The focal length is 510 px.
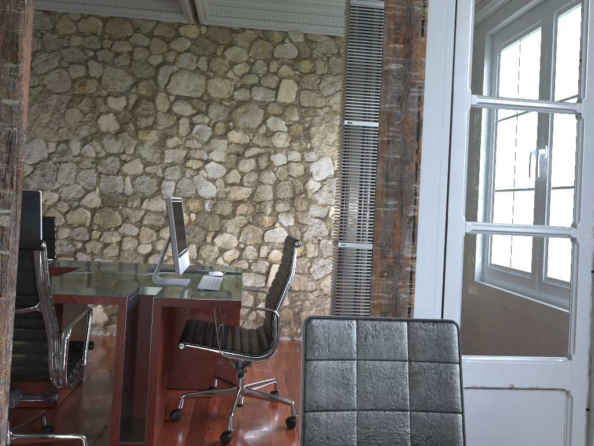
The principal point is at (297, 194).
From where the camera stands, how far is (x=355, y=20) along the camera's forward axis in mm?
1681

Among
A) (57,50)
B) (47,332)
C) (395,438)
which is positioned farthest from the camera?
(57,50)

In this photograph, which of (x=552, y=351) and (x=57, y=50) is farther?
(x=57, y=50)

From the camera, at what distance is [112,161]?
14.7ft

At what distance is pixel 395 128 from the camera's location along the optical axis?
5.58ft

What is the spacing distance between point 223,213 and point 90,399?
1.95 m

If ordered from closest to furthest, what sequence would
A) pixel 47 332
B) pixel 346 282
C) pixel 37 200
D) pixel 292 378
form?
pixel 346 282 → pixel 47 332 → pixel 37 200 → pixel 292 378

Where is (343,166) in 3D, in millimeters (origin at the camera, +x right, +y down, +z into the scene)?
(152, -89, 1672)

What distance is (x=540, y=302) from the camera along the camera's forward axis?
5.79 ft

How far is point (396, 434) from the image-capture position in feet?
4.30

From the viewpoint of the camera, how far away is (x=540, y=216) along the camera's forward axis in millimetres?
1771

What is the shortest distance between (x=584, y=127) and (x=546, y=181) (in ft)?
0.75

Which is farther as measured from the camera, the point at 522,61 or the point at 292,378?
the point at 292,378

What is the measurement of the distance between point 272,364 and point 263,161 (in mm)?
1751

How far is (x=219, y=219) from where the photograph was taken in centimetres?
458

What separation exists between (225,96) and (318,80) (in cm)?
85

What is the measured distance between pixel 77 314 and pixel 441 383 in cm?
252

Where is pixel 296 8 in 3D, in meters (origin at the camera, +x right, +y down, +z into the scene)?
(0.00, -1.65, 4.58)

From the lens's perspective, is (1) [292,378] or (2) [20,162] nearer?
(2) [20,162]

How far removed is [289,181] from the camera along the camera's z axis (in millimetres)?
4650

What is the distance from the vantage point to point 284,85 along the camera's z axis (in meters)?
4.65

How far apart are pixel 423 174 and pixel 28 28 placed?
140 centimetres

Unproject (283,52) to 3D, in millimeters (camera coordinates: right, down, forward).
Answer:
(-124, -1283, 4657)
